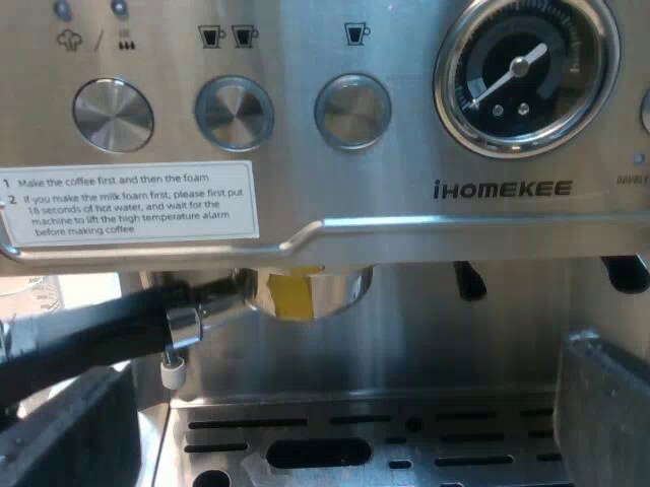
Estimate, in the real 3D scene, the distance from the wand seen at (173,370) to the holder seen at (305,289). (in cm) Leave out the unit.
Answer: 14.5
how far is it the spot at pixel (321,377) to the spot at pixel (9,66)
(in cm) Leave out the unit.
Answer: 24.9
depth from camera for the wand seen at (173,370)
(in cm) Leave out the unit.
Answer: 33.7
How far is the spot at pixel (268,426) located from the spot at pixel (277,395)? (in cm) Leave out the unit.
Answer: 2.2
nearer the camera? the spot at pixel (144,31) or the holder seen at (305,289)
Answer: spot at pixel (144,31)
